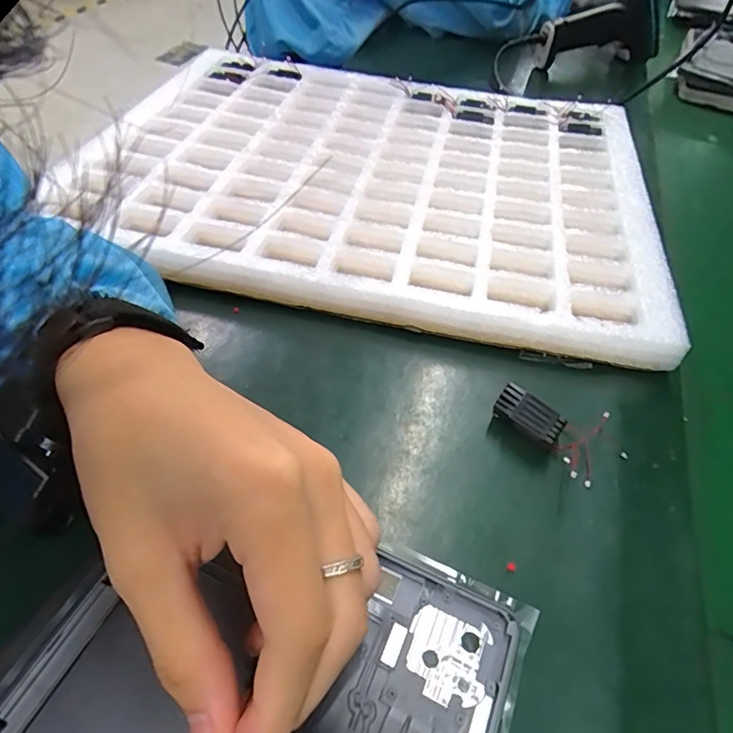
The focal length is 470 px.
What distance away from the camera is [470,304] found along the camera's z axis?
12.61 inches

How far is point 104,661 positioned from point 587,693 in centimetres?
20.1

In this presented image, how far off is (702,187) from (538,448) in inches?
17.15

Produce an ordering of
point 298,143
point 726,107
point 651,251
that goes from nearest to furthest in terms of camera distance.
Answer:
1. point 651,251
2. point 298,143
3. point 726,107

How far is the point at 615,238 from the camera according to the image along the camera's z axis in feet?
1.223

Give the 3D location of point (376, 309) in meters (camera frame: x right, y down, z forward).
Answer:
(0.007, -0.040, 0.331)

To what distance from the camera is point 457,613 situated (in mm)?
200

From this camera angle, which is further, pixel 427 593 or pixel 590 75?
pixel 590 75

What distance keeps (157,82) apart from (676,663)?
1.862 ft

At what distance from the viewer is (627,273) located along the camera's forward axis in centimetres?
34.5

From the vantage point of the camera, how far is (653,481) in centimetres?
26.8

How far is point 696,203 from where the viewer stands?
1.705 ft

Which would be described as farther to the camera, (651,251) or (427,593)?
(651,251)

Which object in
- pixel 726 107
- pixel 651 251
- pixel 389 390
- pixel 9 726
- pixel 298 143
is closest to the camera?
pixel 9 726

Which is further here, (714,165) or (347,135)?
(714,165)

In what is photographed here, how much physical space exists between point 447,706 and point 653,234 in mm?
360

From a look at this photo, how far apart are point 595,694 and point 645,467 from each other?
12.6cm

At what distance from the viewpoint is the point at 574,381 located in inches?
12.70

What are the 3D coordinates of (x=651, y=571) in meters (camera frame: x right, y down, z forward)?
(0.142, 0.102, 0.233)

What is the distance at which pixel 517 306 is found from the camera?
0.319 meters

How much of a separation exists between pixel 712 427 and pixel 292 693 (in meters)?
0.320

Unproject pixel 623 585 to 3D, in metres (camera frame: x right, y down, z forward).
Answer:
(0.126, 0.107, 0.229)

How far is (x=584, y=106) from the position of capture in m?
0.516
